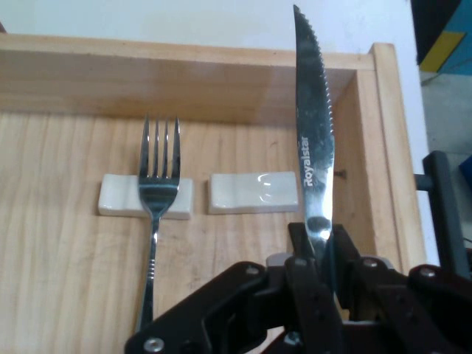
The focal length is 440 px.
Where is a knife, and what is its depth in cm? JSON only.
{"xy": [310, 141], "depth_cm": 17.9}
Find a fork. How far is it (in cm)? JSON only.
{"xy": [158, 192], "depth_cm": 34.6}
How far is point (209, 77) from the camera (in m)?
0.336
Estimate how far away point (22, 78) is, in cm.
34.5
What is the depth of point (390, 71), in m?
0.333
